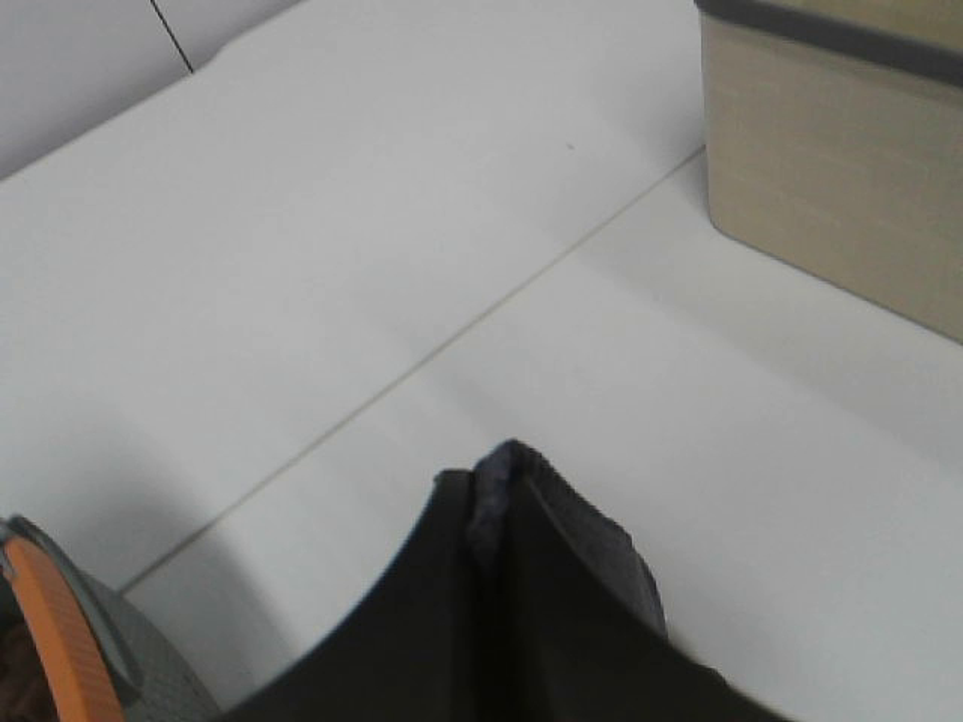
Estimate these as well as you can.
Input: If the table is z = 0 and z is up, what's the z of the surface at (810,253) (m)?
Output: 0.027
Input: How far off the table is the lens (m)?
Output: 0.445
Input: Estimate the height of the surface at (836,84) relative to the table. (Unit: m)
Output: 0.172
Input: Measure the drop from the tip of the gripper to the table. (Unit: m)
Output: 0.333
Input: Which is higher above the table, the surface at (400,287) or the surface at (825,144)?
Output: surface at (825,144)
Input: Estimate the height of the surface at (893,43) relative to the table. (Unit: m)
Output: 0.206
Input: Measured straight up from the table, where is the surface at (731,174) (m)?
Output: 0.071
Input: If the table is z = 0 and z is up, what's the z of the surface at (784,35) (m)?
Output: 0.194
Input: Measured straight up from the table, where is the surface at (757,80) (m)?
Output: 0.157
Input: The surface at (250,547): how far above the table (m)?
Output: 0.000
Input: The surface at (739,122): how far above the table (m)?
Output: 0.119
